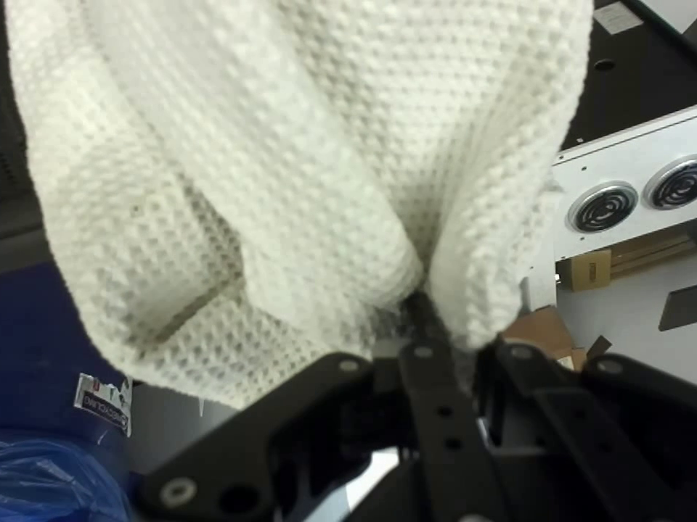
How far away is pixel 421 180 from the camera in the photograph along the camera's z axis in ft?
0.51

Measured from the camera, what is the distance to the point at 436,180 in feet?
0.51

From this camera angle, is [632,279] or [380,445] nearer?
[380,445]

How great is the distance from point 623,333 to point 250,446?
138.3cm

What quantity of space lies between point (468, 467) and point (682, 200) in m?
1.12

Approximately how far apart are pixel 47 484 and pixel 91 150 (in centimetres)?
109.8

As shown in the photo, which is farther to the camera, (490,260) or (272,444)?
(490,260)

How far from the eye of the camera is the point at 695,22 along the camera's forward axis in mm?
1338

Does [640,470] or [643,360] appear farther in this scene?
[643,360]

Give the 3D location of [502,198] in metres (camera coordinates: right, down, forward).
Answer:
(0.040, -0.016, 0.137)

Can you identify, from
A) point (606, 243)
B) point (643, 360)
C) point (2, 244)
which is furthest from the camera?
point (643, 360)

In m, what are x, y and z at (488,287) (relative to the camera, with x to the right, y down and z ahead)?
(0.036, 0.007, 0.138)

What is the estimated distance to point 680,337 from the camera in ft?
4.10

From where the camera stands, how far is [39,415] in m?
1.09

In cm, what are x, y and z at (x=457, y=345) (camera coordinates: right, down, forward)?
(3.0, 2.3, 14.5)

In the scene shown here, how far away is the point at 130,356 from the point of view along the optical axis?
14.1cm

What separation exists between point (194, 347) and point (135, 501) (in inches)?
2.68

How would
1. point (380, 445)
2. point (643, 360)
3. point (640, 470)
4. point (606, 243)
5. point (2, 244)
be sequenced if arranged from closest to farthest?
point (640, 470) → point (380, 445) → point (2, 244) → point (606, 243) → point (643, 360)

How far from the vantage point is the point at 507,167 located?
138 millimetres

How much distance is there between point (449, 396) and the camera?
4.04 inches

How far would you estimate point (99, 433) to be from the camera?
116.9 cm

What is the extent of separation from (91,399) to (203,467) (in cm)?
127.8
